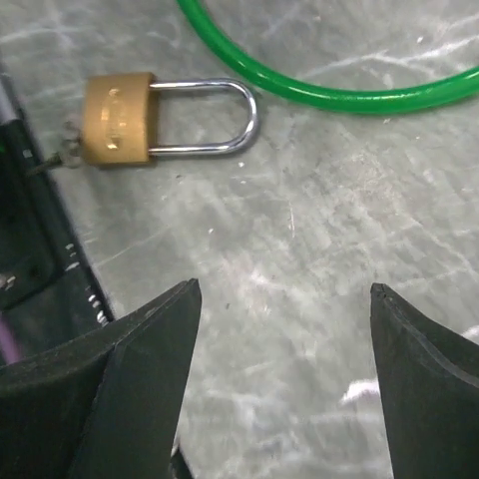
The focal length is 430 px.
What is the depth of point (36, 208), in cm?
28.9
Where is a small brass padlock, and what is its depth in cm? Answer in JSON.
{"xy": [122, 95], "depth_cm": 26.7}
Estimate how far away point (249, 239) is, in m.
0.26
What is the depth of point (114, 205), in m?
0.28
